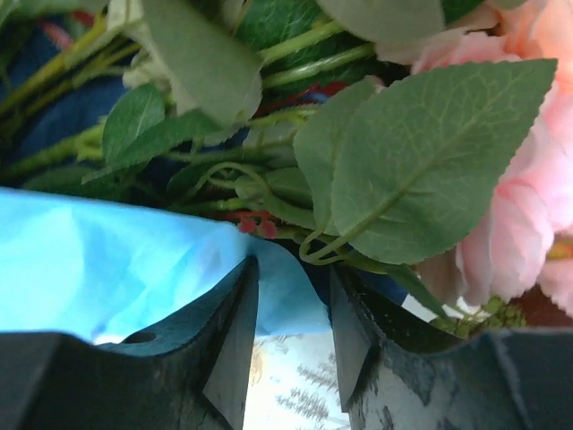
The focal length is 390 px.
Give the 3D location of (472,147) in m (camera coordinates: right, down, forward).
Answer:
(0.041, -0.015, 0.084)

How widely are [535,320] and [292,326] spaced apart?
0.085 meters

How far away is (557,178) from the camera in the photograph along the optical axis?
10.9cm

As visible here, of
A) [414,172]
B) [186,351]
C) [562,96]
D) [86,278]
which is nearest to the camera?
[186,351]

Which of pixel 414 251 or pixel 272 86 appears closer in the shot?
pixel 414 251

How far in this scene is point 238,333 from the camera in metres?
0.101

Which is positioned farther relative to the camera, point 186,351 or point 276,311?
point 276,311

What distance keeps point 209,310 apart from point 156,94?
0.075m

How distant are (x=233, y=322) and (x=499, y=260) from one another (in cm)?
7.3

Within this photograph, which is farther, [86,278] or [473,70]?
[86,278]

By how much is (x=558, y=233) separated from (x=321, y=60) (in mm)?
92

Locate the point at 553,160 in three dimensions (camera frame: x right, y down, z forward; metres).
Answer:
(0.076, -0.015, 0.108)

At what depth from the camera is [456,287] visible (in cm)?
11.2

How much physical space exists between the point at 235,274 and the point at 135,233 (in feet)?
0.116

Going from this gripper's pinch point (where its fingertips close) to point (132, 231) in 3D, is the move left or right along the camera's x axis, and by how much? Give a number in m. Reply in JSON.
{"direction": "left", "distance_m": 0.052}

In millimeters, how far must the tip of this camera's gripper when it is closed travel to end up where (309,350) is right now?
46

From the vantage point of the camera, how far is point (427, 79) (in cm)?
8.6

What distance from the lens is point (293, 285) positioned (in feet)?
0.473

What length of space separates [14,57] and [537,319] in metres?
0.205

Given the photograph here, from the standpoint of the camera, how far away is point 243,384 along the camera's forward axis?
111mm

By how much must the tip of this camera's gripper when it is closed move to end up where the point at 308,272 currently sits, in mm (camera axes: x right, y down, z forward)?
(6, 2, -4)

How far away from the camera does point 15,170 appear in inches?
5.99

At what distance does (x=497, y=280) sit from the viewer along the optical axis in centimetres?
10.5

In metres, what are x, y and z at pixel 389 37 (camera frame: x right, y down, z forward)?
(0.029, -0.050, 0.108)

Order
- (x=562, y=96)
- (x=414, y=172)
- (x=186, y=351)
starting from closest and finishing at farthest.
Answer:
(x=186, y=351)
(x=414, y=172)
(x=562, y=96)

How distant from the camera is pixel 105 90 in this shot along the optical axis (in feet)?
0.485

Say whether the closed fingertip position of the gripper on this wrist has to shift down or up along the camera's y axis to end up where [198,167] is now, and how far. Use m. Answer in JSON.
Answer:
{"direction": "up", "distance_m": 0.037}
